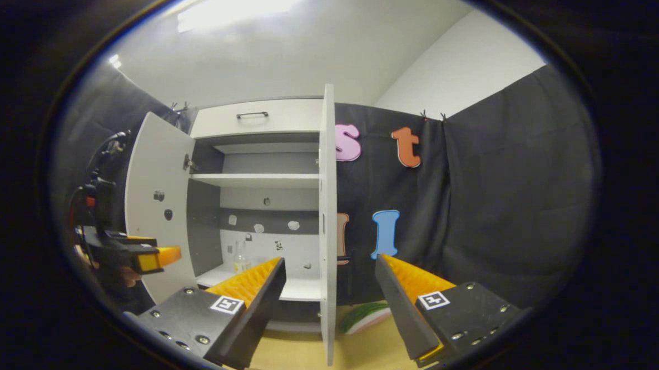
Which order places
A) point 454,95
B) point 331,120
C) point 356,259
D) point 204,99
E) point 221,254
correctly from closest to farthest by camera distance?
point 331,120 < point 221,254 < point 356,259 < point 454,95 < point 204,99

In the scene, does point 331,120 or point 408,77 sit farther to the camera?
point 408,77

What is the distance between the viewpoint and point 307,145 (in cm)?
69.0

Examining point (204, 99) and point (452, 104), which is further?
point (204, 99)

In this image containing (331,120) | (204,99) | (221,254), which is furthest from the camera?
(204,99)

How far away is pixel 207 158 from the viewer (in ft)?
1.975

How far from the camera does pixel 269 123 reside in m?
0.538

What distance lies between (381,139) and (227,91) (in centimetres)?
253.8

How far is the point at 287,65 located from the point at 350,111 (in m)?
1.632

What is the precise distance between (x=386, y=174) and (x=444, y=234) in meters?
0.577

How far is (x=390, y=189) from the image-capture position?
0.921 metres

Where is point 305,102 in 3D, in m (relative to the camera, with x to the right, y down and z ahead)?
(-0.087, -0.337, 0.576)

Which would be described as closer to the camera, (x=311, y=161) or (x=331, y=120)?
(x=331, y=120)

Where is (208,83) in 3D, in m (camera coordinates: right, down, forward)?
(-1.751, -1.681, 1.725)

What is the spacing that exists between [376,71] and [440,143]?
179.6 centimetres

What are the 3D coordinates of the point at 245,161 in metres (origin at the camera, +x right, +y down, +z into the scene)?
(-0.398, -0.127, 0.774)

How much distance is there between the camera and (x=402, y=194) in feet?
3.044

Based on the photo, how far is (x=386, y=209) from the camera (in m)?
0.906

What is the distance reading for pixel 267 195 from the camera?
2.535 ft

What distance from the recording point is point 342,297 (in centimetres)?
82.6

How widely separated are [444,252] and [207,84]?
3424mm

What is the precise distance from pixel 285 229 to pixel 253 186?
25.8 cm

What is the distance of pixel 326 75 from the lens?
6.815 feet
